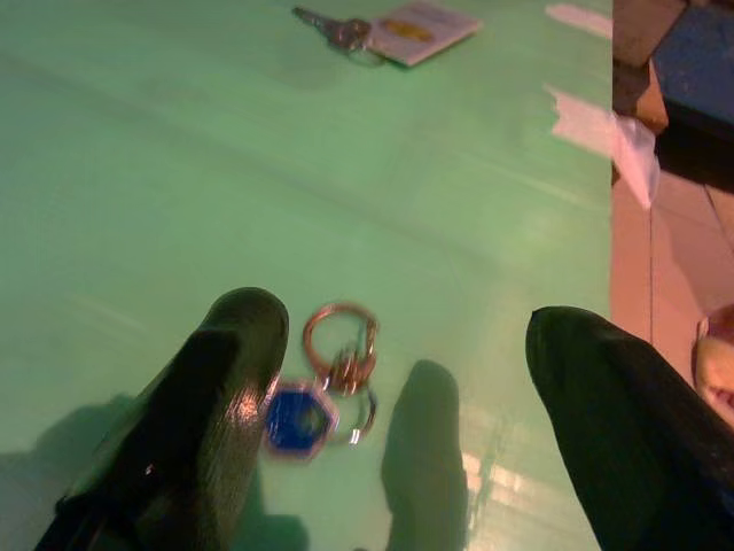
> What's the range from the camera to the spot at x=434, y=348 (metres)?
0.151 meters
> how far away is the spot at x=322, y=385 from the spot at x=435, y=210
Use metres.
0.091 meters
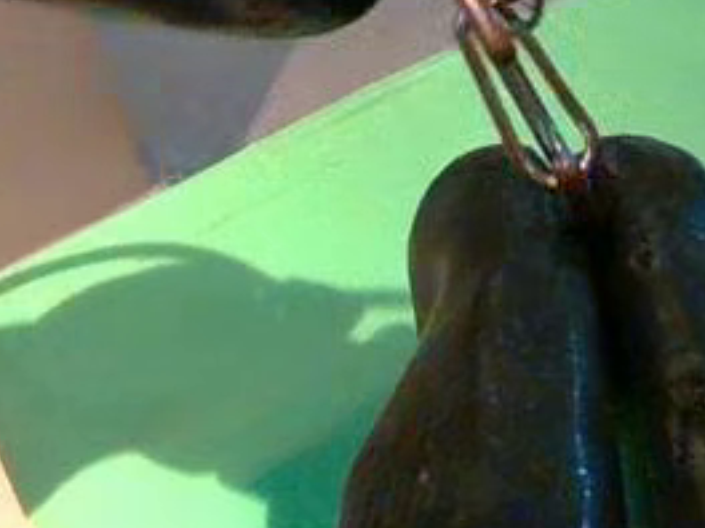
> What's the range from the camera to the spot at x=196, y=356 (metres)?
0.332 meters
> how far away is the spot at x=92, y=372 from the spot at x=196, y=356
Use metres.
0.031 meters
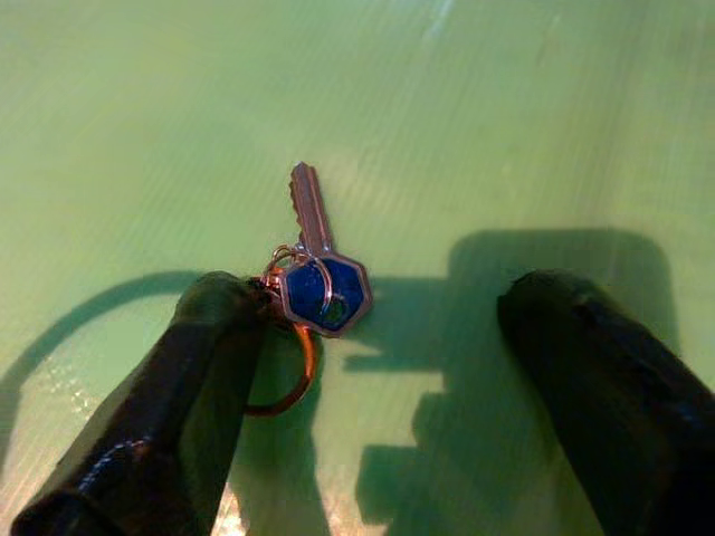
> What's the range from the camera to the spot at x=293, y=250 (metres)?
0.110 meters
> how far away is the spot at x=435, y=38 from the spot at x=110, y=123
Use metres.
0.102 meters
